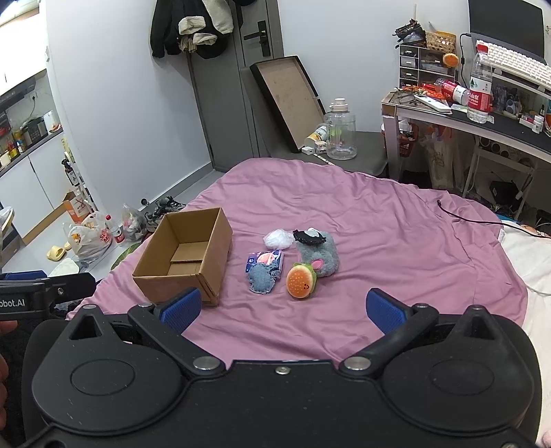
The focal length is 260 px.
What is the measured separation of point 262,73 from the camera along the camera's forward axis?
0.865 metres

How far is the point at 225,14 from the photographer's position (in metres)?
0.985

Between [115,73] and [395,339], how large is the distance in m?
1.662

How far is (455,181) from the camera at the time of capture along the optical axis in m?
0.840

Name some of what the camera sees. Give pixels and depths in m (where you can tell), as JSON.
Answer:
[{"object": "black hair clip", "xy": [309, 237], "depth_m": 0.438}, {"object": "grey plush", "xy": [319, 257], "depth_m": 0.427}, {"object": "tabletop", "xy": [510, 128]}]

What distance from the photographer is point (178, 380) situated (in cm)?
4.7

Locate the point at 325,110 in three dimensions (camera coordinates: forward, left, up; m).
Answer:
(1.169, -0.212, 0.576)

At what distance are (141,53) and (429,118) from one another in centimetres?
155.8

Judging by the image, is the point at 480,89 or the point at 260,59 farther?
the point at 260,59

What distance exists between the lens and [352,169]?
2.726ft

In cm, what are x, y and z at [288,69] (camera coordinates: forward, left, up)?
(101.9, -2.6, 72.1)

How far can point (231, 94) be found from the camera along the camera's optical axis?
1425 millimetres

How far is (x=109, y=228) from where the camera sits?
127.4 cm

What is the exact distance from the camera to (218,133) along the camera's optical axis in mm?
1704

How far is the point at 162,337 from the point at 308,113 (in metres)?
1.165

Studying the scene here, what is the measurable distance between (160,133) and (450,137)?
5.271 feet

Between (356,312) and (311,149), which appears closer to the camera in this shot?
(356,312)

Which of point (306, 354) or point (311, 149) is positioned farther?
point (311, 149)
